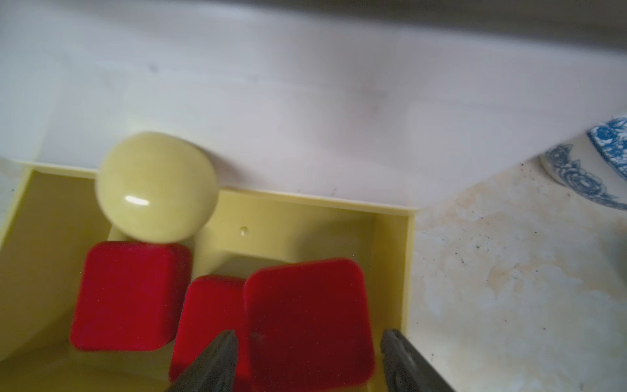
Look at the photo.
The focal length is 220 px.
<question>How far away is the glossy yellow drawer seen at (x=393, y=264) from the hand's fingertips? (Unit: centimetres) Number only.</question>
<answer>5.4</answer>
